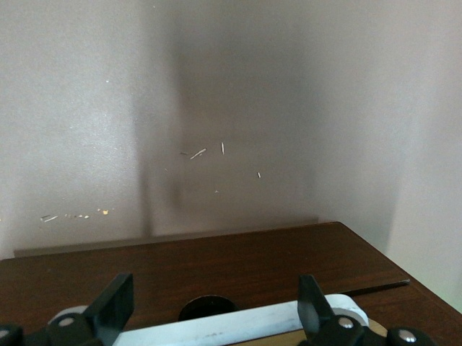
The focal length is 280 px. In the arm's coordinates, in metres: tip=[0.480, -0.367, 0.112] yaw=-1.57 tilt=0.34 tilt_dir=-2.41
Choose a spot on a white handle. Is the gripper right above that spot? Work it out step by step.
White handle: pixel (238, 324)
Where the gripper would land: (194, 201)
Gap right in the picture ≈ 0.006 m
Gap up in the picture ≈ -0.007 m
Picture right, in the arm's axes = (cos(yaw), sin(yaw)) = (cos(-1.57), sin(-1.57)) = (0.001, -1.000)
Picture up, in the arm's axes = (-sin(yaw), cos(yaw)) = (1.000, 0.001)
Move = gap right * picture right + gap up * picture up = 0.006 * (0.001, -1.000) + (-0.007) * (1.000, 0.001) = (-0.007, -0.006) m
New position = tip + move = (0.480, -0.367) + (-0.007, -0.006) = (0.473, -0.373) m
Length of the move = sqrt((-0.007)^2 + (-0.006)^2) = 0.009 m
Lined up (within 0.02 m)? 0.009 < 0.02, so yes
